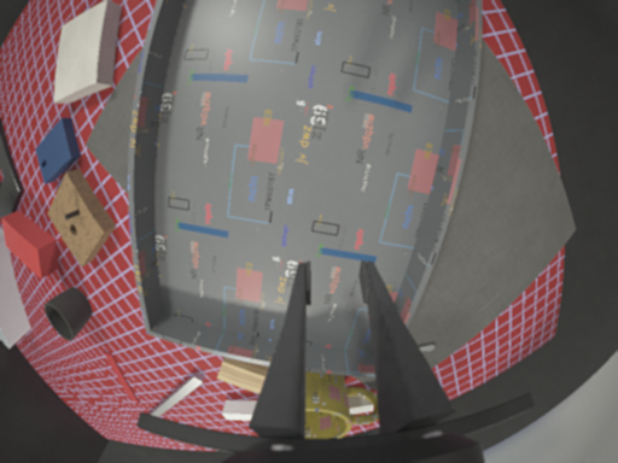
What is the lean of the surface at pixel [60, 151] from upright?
90°
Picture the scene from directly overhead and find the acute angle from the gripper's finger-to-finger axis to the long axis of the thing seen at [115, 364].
86°
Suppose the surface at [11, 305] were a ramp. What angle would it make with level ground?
90°
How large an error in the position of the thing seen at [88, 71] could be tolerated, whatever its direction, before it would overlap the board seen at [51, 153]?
0.015 meters
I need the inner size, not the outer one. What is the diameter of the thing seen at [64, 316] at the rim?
0.047 meters
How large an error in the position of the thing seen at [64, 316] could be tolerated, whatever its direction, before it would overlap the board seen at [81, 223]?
0.060 meters
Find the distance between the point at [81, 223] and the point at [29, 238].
0.110 meters
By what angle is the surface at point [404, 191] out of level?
0°
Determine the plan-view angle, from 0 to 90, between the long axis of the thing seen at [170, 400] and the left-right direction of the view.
48°
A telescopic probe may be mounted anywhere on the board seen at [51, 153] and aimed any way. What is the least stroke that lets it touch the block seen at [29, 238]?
0.067 meters
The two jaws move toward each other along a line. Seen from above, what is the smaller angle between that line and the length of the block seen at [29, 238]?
23°
